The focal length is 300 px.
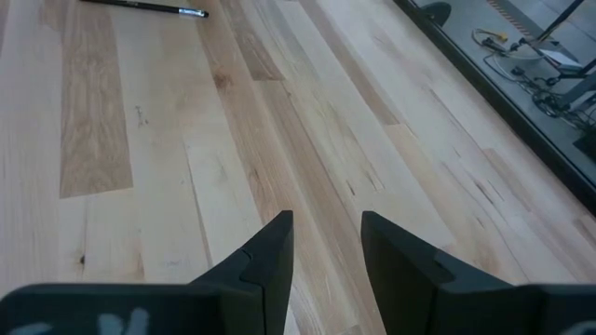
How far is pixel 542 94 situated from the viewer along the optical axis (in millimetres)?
2675

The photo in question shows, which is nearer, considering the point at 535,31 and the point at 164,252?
the point at 164,252

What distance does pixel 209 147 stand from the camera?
0.898 feet

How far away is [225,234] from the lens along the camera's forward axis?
0.758 ft

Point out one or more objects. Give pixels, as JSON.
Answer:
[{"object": "black-handled brush", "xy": [144, 6]}]

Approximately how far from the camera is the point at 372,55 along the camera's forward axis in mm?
454

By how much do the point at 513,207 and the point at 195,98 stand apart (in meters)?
0.369

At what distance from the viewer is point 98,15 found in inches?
13.24

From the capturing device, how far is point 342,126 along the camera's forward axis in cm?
34.1

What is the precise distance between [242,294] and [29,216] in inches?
9.10

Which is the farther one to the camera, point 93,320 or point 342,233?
point 342,233

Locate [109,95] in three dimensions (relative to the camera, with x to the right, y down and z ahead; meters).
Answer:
(-0.174, -0.068, 0.276)

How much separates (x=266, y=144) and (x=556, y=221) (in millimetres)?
345

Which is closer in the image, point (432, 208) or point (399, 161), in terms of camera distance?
point (432, 208)

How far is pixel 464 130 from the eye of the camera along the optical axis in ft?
1.332

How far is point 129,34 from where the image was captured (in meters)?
0.332

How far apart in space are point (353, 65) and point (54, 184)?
1.182ft

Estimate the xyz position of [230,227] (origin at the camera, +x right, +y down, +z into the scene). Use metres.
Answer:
(-0.053, 0.045, 0.235)
